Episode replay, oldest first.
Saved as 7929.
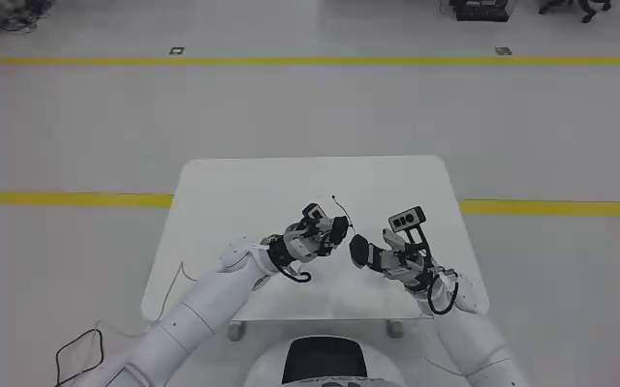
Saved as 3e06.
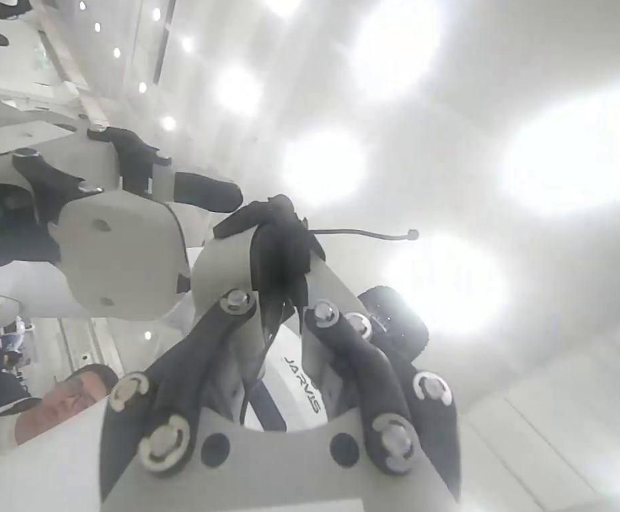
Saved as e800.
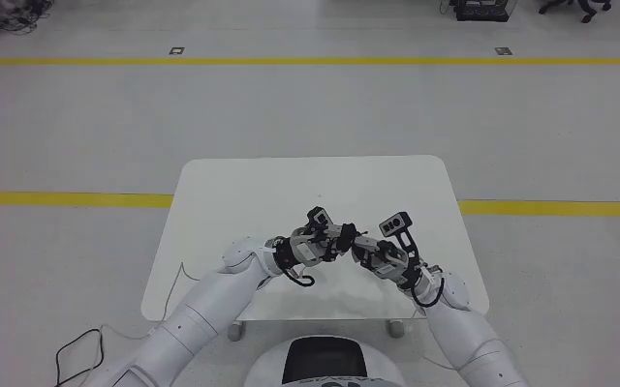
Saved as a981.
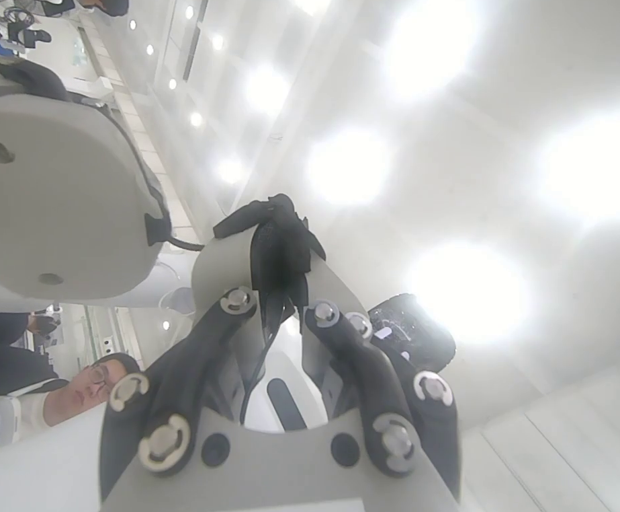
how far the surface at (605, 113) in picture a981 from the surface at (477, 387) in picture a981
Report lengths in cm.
399cm or so.
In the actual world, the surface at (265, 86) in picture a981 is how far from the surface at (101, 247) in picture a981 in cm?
Estimated: 572cm.
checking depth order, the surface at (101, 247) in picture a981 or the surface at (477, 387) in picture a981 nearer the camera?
The closer one is the surface at (101, 247) in picture a981.
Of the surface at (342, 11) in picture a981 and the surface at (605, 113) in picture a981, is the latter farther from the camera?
No
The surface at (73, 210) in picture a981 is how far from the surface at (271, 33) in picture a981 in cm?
The distance is about 588cm.
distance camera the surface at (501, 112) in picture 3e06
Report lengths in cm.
Estimated at 396cm.
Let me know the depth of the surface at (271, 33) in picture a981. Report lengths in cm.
Close to 465cm.
